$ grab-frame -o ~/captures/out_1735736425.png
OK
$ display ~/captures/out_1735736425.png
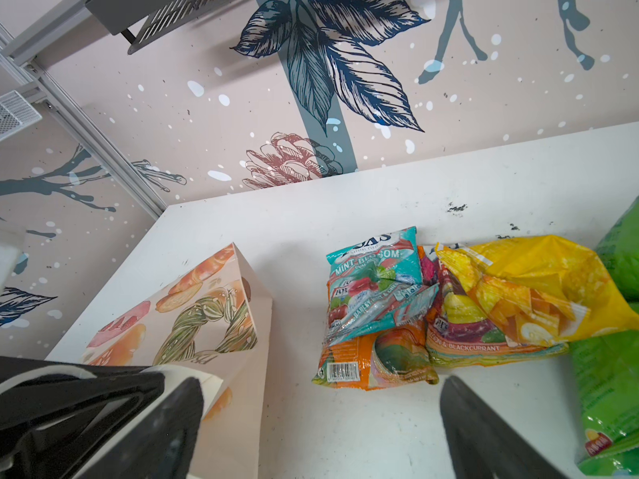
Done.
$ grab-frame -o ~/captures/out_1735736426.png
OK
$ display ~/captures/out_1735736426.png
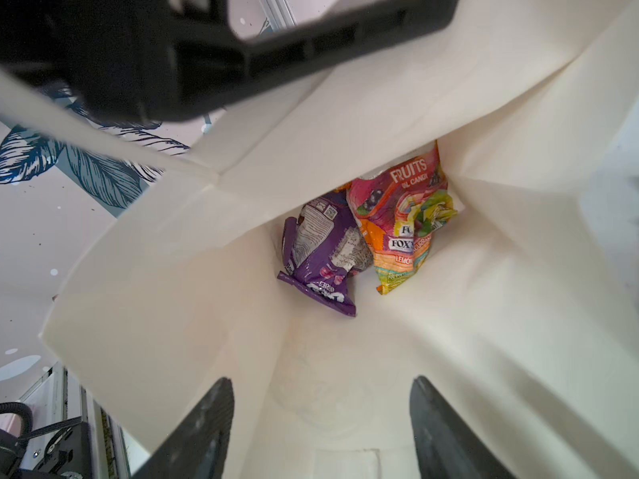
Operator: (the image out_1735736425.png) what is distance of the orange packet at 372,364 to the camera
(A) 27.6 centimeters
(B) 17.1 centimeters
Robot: (A)
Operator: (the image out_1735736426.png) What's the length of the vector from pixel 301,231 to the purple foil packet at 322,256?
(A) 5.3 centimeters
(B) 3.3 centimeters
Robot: (B)
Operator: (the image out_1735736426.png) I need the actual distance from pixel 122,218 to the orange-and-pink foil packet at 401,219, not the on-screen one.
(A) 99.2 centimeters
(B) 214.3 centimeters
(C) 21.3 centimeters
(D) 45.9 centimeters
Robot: (C)
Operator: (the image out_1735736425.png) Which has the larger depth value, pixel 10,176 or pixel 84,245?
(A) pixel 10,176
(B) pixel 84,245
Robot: (B)
